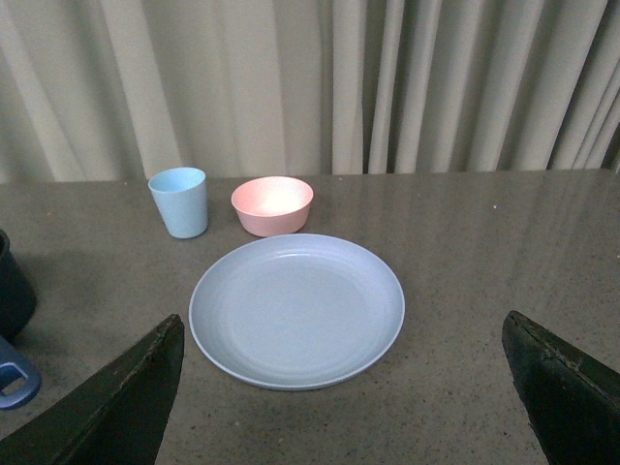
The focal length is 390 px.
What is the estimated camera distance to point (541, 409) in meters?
0.09

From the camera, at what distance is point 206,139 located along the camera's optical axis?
0.71m

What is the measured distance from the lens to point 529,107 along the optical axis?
67.3 cm

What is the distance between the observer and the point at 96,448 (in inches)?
2.55

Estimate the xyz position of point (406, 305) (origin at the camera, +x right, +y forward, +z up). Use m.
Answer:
(0.108, 0.431, -0.077)

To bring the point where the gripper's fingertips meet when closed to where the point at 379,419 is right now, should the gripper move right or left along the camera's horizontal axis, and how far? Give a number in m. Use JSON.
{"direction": "right", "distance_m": 0.050}

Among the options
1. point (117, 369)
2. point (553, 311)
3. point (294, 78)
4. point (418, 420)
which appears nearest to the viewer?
point (117, 369)

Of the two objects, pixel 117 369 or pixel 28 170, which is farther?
pixel 28 170

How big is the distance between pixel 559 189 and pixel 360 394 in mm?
566

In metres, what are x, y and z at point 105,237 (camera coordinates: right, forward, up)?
(-0.302, 0.564, -0.001)

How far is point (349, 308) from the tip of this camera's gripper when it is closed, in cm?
32.6

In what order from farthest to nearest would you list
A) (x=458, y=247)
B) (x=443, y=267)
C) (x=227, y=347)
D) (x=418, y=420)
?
(x=458, y=247)
(x=443, y=267)
(x=227, y=347)
(x=418, y=420)

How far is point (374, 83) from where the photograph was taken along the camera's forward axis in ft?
2.10

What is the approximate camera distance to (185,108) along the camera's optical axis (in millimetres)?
669

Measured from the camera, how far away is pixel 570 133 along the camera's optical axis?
2.222 feet

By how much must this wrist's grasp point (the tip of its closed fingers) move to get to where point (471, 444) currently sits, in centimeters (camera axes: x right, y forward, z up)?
(11.9, 20.1, -14.1)

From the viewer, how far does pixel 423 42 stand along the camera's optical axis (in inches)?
22.85

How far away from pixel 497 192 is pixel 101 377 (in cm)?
71.0

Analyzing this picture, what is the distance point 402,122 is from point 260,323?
0.45 m

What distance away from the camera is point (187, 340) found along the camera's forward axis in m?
0.39

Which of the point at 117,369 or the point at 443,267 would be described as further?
the point at 443,267

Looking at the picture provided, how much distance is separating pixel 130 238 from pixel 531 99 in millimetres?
699

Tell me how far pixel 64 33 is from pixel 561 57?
77.7cm

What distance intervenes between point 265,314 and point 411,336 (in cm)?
15.4

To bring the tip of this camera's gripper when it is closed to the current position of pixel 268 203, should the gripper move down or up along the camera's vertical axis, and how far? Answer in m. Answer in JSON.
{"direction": "up", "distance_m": 0.075}

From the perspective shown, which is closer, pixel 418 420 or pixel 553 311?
pixel 418 420

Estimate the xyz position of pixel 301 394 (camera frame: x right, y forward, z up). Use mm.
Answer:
(-7, 340, -140)
